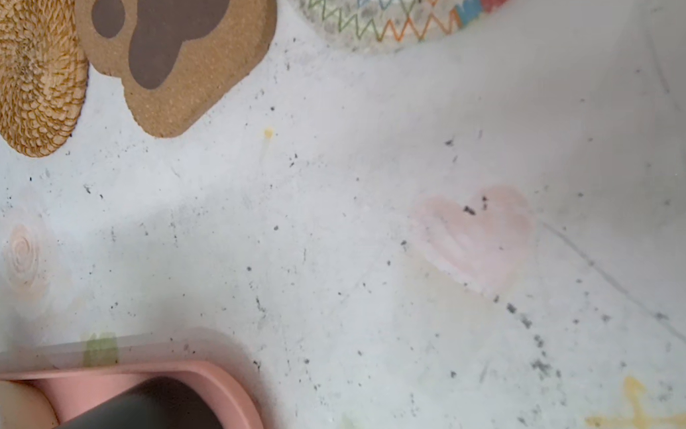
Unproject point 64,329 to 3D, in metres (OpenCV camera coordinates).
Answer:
(-0.174, 0.067, 0.261)

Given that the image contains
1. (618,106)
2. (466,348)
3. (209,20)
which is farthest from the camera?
(209,20)

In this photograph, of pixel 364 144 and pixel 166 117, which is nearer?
pixel 364 144

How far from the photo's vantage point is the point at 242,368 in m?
0.198

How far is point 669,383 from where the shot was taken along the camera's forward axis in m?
0.130

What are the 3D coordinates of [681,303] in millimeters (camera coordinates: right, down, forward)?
(89, 22, 127)

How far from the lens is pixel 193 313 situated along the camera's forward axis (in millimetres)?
209

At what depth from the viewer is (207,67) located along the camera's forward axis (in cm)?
18.1

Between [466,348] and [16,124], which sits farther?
[16,124]

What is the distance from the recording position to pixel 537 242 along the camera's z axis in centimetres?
14.0

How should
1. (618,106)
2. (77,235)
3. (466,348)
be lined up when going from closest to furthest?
(618,106)
(466,348)
(77,235)

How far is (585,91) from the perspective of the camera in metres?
0.131

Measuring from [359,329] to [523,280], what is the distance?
6.0 centimetres

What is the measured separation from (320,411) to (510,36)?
0.145 m

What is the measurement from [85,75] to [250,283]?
0.140 m

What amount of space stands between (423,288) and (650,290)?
0.063 m

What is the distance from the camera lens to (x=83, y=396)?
0.251m

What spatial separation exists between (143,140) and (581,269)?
0.190 metres

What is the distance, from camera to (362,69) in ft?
0.519

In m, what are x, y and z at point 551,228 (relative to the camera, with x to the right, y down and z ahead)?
(0.061, 0.004, 0.139)

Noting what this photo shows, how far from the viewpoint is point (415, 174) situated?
0.506ft

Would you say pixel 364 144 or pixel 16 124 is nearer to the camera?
pixel 364 144
